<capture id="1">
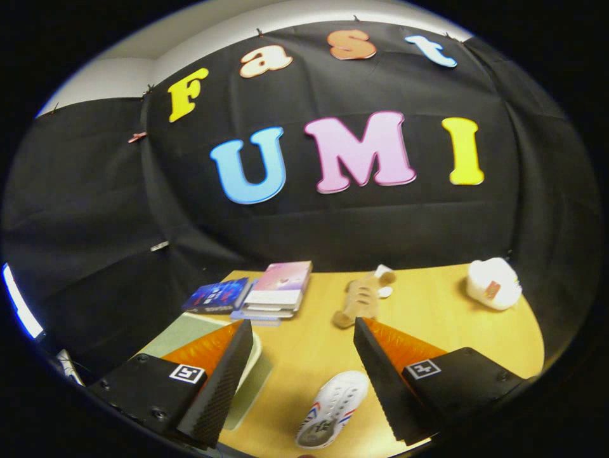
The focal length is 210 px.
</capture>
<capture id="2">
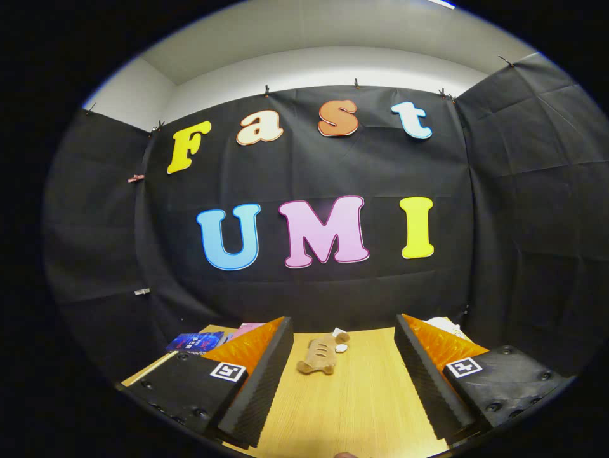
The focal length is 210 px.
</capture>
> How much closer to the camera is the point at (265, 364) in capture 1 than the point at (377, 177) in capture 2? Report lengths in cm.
51
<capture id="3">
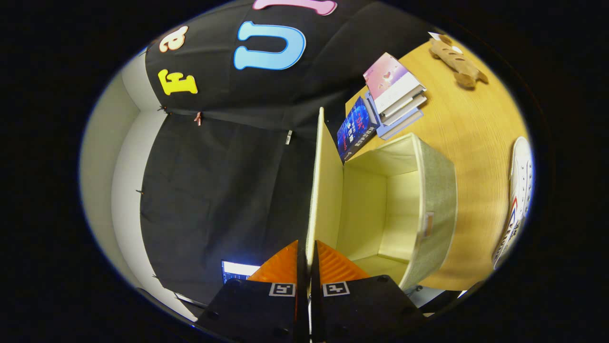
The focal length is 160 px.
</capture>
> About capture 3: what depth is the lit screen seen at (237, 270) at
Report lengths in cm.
70
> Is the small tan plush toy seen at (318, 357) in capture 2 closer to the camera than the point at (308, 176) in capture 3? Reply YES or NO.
YES
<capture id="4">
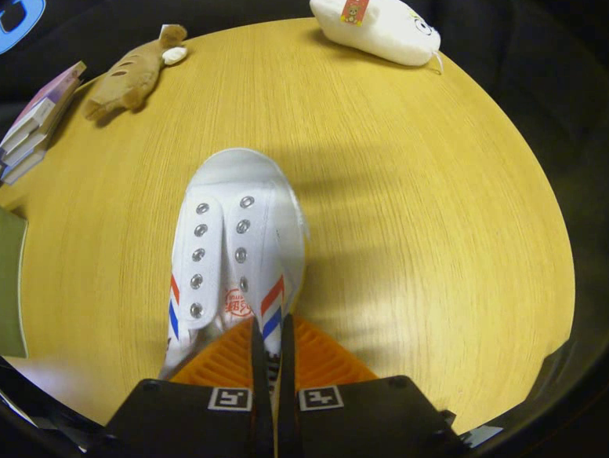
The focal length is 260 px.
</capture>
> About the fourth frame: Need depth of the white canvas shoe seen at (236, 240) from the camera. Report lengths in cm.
15
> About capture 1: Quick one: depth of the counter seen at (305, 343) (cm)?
46
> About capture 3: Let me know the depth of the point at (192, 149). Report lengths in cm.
86
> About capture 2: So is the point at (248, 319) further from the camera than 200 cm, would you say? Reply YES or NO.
NO
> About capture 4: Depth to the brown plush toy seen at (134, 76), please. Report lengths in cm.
25
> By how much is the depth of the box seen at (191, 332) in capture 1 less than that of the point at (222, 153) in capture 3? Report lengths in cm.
54
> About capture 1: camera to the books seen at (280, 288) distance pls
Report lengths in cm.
60
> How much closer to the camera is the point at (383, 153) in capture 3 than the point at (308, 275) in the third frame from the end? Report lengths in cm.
61
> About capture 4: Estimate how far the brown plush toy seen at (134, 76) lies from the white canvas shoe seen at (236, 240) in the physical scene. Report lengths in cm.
35
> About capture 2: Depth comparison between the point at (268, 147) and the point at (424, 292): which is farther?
point at (268, 147)
